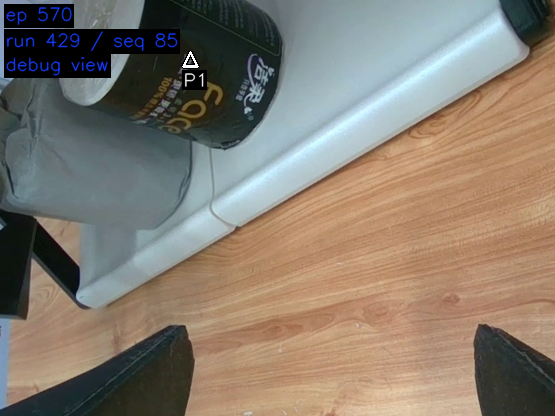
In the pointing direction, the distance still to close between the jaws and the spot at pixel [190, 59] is 21.3 cm.
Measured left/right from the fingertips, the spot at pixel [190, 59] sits 8.1 cm left.
